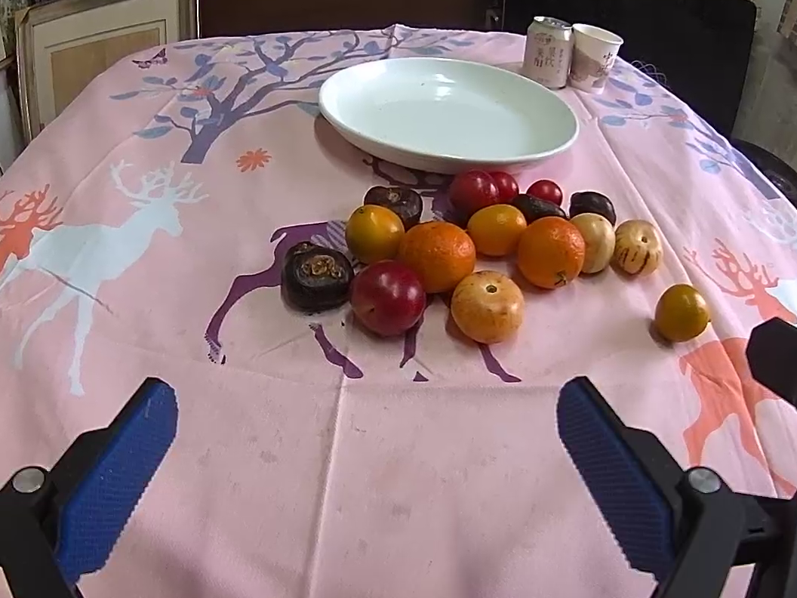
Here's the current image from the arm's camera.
**Question:** If a spotlight crossed the photo starting at the right edge, would it light the paper cup before or after lighting the centre?
**Answer:** before

**Question:** If you ran a tape measure from the lens to each object, which of the red apple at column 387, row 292 or the paper cup would give the smaller reading?
**Answer:** the red apple

**Question:** If a box is put right beside the paper cup on its right-hand side in the picture, is it horizontally closer to the red apple than the paper cup is?
**Answer:** no

